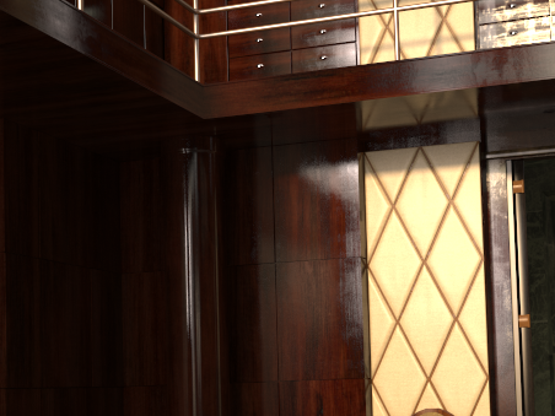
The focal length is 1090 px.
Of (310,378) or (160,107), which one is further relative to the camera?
(310,378)

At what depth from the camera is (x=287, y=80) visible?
5018 millimetres

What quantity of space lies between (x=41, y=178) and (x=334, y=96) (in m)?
1.47

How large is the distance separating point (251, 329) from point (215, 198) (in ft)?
2.32

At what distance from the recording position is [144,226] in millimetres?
5905

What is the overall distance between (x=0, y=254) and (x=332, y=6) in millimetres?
2191

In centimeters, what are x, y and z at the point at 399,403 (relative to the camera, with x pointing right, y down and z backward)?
(61, 97, -535)

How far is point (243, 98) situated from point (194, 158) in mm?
516

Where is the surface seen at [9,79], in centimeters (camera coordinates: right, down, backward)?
(-106, -51, -446)

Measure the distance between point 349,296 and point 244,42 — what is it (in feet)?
5.09

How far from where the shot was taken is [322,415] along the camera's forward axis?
17.7 ft

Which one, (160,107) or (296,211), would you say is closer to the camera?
(160,107)

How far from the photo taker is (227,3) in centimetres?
610

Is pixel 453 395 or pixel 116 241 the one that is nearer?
pixel 453 395

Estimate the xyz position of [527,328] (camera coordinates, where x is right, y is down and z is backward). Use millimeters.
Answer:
(1249, 599, -5359)

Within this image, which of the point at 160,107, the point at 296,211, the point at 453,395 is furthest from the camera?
the point at 296,211

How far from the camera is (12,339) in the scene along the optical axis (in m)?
4.92

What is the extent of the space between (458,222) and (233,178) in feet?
3.96

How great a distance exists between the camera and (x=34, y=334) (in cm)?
509

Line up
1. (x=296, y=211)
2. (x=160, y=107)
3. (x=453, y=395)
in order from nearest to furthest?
(x=160, y=107) < (x=453, y=395) < (x=296, y=211)

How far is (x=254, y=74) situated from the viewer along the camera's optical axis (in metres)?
5.97

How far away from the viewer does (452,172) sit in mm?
5431

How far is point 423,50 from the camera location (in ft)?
18.3
